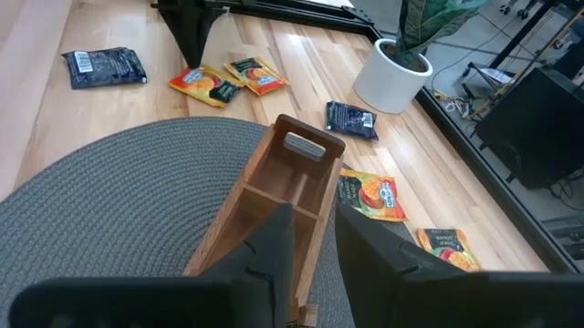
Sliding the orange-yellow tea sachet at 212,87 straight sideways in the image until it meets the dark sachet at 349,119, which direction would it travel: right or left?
right

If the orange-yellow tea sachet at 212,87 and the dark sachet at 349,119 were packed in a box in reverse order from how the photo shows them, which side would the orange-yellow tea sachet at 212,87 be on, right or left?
right

